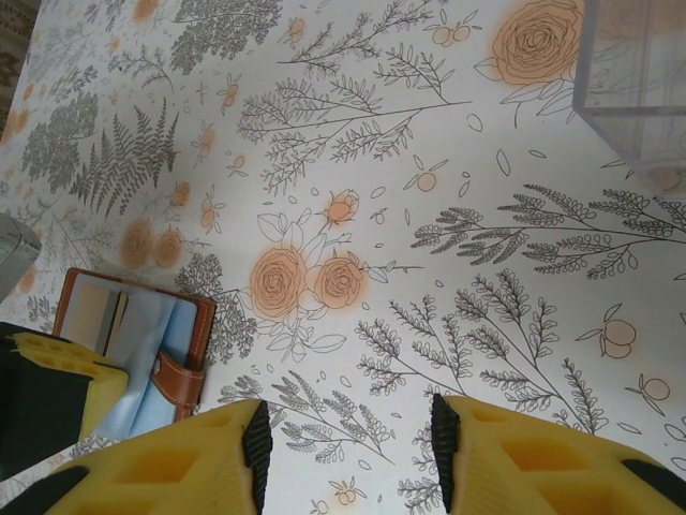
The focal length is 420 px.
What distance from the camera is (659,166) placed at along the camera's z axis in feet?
0.456

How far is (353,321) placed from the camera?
0.668ft

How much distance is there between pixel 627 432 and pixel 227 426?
136mm

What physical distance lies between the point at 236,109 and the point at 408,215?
6.17 inches

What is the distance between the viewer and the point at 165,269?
29.0 cm

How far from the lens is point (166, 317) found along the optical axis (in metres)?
0.259

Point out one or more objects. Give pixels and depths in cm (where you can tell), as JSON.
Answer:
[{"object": "holder", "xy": [190, 361], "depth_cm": 24.8}, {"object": "clear plastic box", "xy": [637, 75]}]

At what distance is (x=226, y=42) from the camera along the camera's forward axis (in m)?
0.306

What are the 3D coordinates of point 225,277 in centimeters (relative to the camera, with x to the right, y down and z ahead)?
(-7.4, 1.2, 25.7)

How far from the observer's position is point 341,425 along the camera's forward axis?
0.196 metres

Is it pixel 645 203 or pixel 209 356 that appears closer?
pixel 645 203

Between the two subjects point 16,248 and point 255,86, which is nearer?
point 16,248

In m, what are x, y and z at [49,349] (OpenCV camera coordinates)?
(-0.160, 0.050, 0.224)

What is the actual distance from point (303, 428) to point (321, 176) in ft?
0.434

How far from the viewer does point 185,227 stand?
287mm

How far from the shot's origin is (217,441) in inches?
2.75

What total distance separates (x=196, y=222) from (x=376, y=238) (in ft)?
0.457

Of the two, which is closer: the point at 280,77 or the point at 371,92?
the point at 371,92
